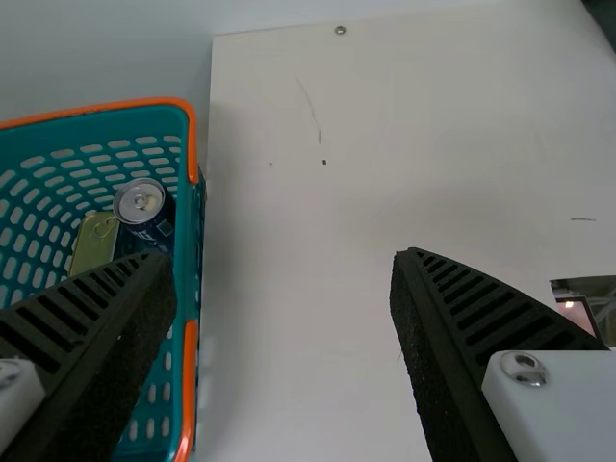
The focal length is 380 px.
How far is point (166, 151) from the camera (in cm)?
45.7
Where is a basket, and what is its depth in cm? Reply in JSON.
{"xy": [67, 159], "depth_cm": 45.6}
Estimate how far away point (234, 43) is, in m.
0.495
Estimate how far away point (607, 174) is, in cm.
37.3
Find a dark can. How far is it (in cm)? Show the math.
Position in the image: (144, 206)
Edge pixels: (132, 233), (170, 195)
Span in the image = sqrt((170 - 132)^2 + (233 - 195)^2) = 54 px
Actual span: about 5.5 cm
Depth = focal length * actual span / span in the image = 380 * 5.5 / 54 = 38.7 cm
